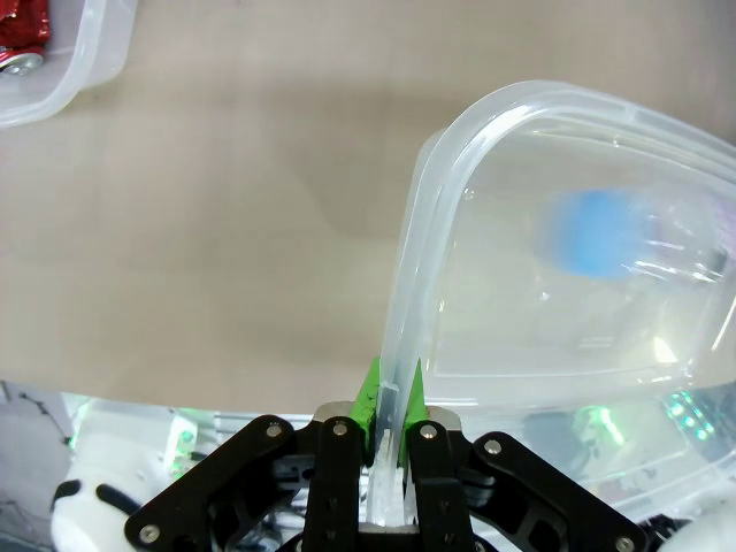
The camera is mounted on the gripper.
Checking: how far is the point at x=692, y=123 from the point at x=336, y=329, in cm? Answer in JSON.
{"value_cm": 40.1}
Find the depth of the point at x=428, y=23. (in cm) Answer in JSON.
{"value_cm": 24.8}
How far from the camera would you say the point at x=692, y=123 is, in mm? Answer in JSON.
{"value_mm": 302}
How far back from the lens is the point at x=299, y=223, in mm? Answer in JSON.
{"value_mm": 297}
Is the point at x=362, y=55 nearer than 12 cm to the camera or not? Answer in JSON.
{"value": false}
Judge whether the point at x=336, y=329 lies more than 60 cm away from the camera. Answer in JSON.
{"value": false}
